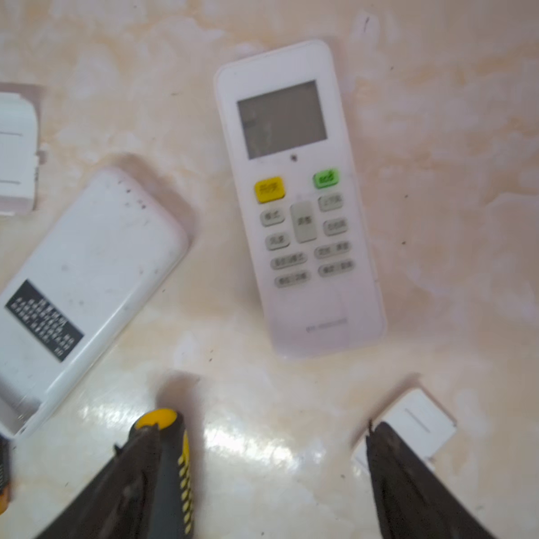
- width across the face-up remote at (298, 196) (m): 0.054
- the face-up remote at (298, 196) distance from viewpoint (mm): 138
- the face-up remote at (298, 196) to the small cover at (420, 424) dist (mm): 124
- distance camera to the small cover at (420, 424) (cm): 15.4
